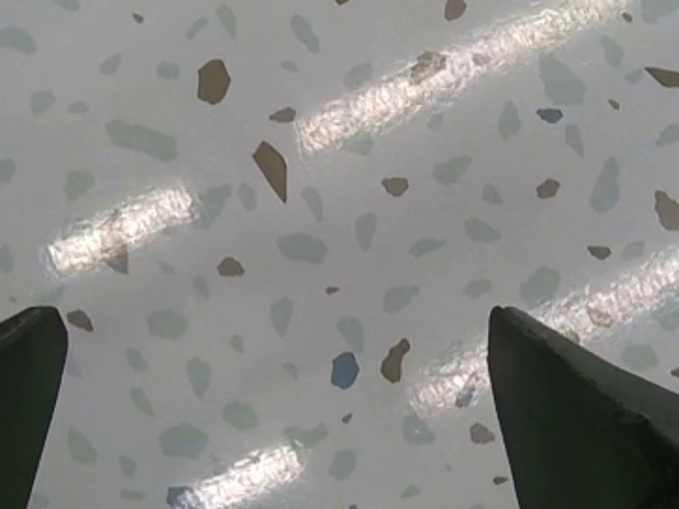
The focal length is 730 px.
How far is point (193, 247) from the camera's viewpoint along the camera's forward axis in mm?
310

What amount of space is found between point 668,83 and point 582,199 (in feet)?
0.21

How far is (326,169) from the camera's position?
31.0 cm

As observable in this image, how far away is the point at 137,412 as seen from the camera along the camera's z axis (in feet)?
1.03

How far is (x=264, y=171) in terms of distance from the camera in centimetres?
30.9

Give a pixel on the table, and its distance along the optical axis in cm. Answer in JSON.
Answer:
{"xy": [266, 27], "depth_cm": 30.4}

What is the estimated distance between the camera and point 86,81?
0.30m

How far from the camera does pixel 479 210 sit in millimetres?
316

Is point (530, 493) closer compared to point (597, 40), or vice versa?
point (530, 493)

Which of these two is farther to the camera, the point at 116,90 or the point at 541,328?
the point at 116,90

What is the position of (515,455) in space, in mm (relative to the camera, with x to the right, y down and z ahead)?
(31, 35, 133)

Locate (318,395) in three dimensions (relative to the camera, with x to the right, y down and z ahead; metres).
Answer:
(-0.009, 0.060, 0.318)

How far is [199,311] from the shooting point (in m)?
0.31

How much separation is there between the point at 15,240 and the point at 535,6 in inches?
9.62

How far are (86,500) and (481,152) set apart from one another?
22.6 centimetres

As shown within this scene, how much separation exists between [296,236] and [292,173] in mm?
27

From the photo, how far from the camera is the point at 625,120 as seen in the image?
1.037 feet
